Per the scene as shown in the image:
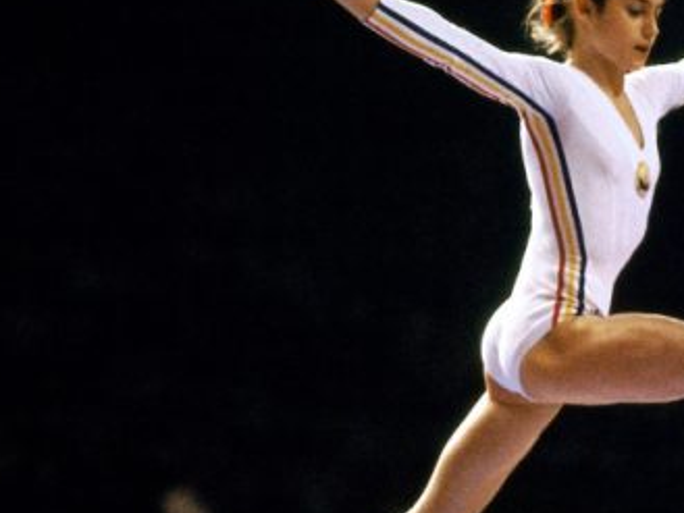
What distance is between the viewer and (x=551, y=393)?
6.60m

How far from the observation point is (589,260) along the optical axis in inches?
273

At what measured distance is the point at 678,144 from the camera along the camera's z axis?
17.7 metres

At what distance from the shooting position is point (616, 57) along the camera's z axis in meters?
7.13

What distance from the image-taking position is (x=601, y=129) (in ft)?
22.6

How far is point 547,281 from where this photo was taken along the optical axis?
6861mm

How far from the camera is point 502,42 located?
16110mm

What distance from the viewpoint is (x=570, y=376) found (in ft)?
21.4

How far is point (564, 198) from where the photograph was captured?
6923 mm

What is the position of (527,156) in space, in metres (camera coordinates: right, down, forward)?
(0.39, -0.21, 7.21)
